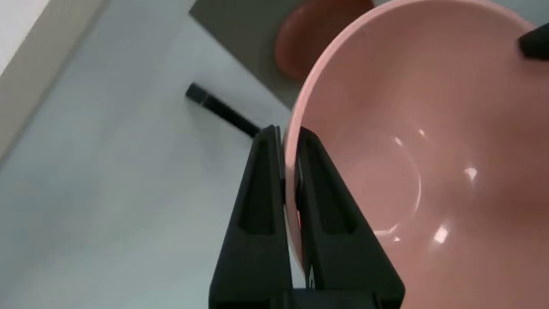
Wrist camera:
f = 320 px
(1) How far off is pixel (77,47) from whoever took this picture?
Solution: About 0.17 metres.
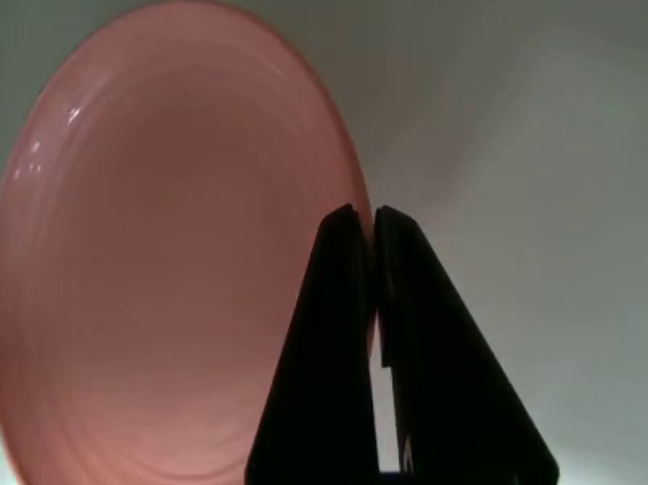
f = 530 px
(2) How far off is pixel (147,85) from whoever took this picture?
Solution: About 0.18 metres.
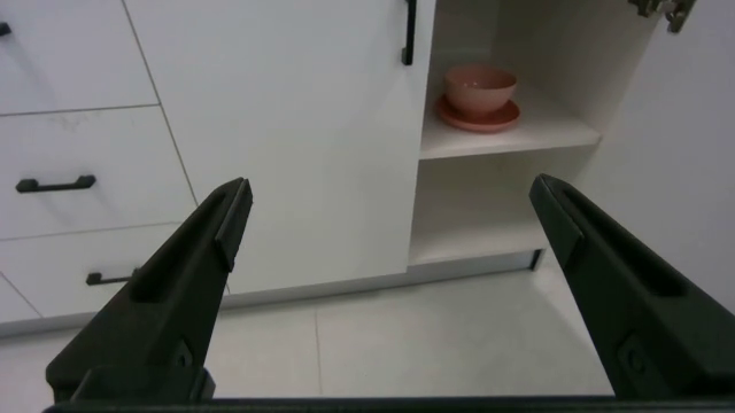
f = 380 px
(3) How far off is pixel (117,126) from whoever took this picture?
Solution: About 0.53 metres.
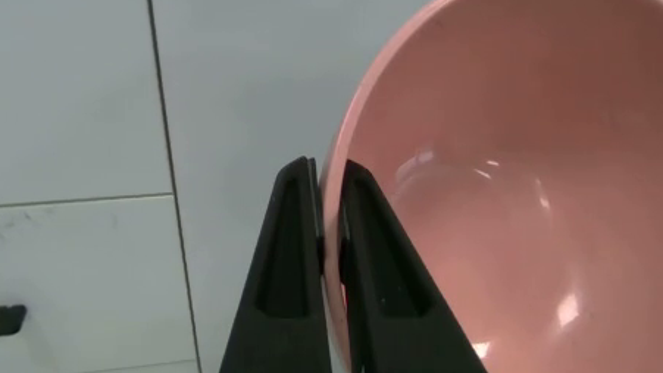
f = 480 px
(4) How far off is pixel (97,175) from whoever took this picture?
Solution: About 0.31 metres.
